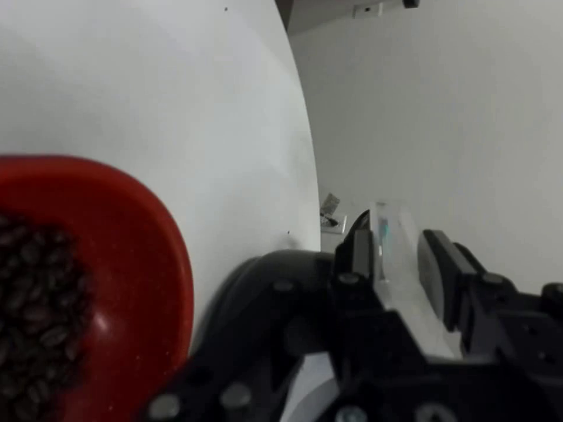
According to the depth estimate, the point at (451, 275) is 13.8 centimeters from the camera.
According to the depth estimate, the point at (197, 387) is 8.9 centimeters from the camera.
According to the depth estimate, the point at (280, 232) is 49.3 centimeters from the camera.
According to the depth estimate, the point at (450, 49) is 147.8 centimeters from the camera.
